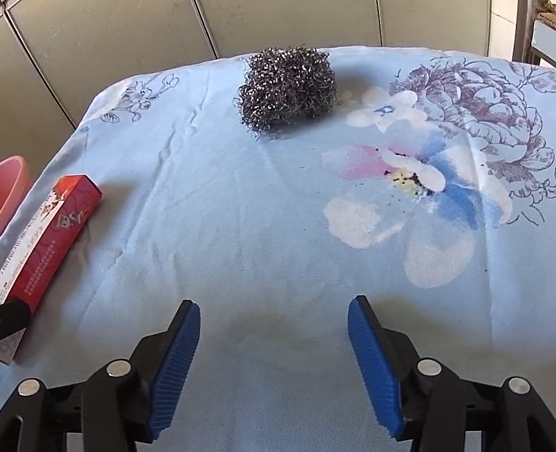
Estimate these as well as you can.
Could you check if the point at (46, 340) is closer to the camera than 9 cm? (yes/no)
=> No
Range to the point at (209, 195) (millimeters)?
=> 188 mm
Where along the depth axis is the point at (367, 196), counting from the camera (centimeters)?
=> 16.2 cm
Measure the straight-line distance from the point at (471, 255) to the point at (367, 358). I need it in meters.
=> 0.074 m
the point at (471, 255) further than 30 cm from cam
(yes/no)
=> No
